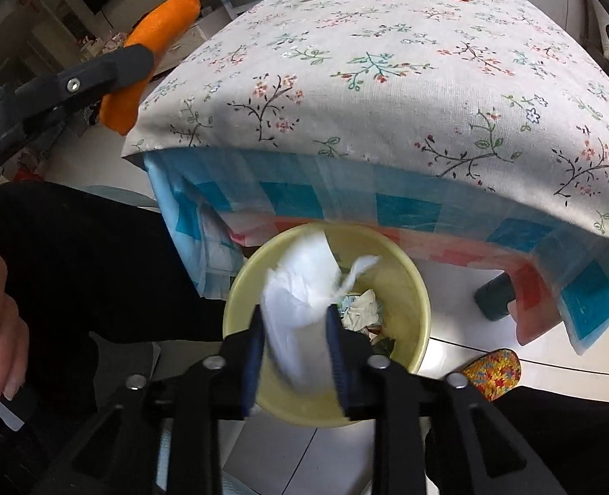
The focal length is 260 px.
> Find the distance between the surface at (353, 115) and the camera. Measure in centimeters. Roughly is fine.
About 13 cm from the camera.
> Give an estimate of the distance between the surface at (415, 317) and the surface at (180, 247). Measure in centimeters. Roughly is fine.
~28 cm
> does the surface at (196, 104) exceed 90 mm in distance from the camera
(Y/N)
Y.
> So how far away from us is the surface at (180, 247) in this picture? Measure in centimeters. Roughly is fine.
29 cm or so.
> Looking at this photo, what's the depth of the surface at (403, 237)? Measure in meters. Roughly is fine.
Around 0.27 m.
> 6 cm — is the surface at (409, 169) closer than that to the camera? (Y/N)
N.
